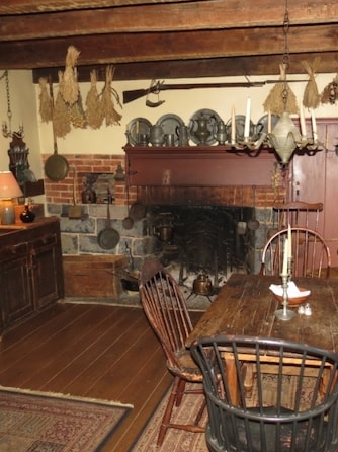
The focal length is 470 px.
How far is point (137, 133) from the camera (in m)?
5.047
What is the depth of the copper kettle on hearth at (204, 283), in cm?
487.1
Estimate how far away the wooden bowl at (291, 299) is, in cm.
250.6
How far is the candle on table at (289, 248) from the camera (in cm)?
236.2
